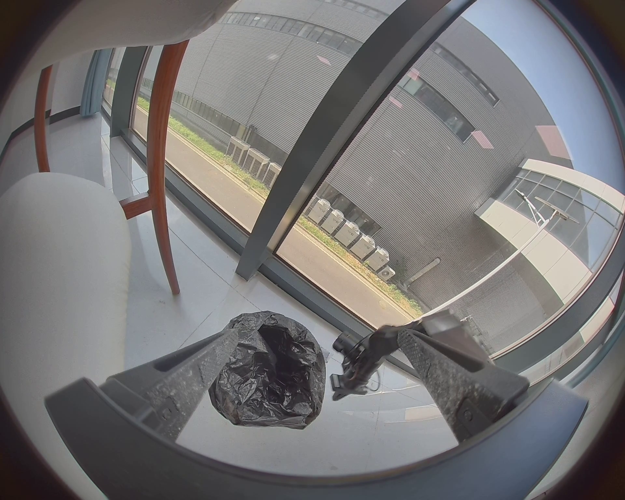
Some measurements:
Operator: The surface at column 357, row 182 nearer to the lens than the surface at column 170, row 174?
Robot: Yep.
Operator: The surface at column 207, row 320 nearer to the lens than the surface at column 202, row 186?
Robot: Yep.
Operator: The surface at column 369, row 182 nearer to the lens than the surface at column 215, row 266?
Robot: Yep.
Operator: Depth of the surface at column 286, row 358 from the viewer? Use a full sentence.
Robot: From the lens, the surface at column 286, row 358 is about 33.8 cm away.
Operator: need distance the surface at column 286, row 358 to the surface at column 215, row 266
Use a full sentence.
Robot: The distance from the surface at column 286, row 358 to the surface at column 215, row 266 is 43.7 cm.
